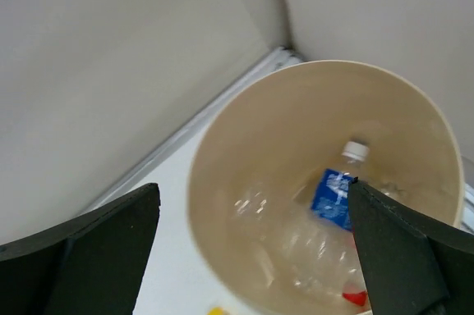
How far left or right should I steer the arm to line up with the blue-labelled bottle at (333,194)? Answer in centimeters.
Right 9.1 centimeters.
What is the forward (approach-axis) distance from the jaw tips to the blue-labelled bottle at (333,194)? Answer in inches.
~5.2 inches.
